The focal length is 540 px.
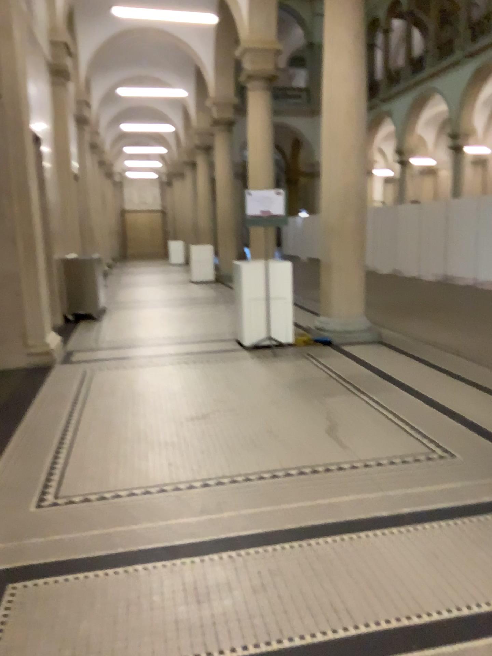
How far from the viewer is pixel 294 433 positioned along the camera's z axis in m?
3.64

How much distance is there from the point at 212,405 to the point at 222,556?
1.98m

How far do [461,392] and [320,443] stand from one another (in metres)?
1.56

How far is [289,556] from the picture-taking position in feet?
7.57

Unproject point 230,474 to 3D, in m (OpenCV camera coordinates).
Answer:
(-0.09, 0.85, 3.08)

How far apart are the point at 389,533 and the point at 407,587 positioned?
14.8 inches

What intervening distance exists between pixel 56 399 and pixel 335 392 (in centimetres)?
234

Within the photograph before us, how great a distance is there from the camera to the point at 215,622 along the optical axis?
76.3 inches

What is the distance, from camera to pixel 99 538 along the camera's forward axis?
2.49 meters

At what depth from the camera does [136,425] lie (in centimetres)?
388

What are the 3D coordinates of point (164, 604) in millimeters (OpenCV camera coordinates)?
(-314, 1055, 2037)

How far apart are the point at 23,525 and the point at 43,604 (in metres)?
0.65

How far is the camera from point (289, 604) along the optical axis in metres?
2.01

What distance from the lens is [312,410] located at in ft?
13.4

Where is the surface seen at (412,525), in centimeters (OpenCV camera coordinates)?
(77, 93, 251)

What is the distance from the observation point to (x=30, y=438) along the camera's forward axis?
12.2 ft

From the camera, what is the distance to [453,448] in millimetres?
3330
